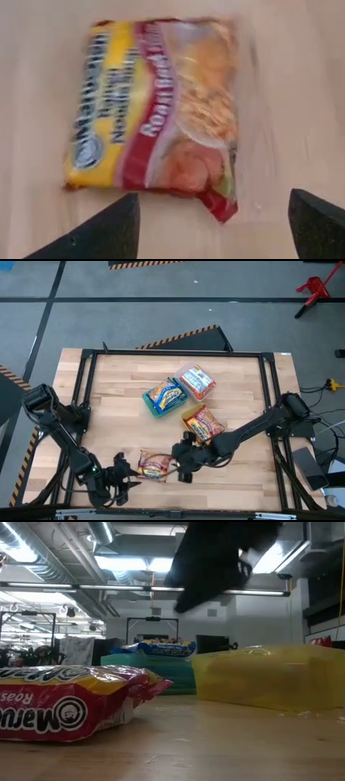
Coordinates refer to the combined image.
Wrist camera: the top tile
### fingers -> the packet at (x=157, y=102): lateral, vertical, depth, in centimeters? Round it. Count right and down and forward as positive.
(-3, -2, 10)

